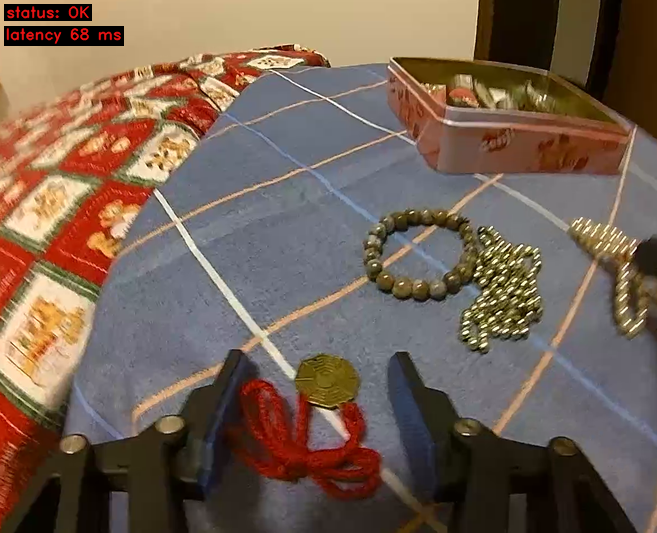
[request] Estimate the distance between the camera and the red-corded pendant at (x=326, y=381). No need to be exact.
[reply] 12 cm.
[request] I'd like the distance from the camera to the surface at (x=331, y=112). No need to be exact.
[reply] 28 cm.
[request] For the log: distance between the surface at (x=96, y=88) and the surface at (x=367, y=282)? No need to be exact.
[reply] 78 cm.
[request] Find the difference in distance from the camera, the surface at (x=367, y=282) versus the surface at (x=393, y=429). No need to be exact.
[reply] 5 cm.
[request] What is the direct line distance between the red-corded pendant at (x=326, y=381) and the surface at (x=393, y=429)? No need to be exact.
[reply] 3 cm.
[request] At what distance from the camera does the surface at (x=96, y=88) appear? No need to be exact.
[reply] 56 cm.
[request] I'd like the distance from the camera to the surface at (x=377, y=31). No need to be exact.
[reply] 115 cm.
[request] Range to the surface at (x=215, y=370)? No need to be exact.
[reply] 12 cm.
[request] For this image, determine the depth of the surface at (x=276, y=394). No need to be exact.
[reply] 11 cm.
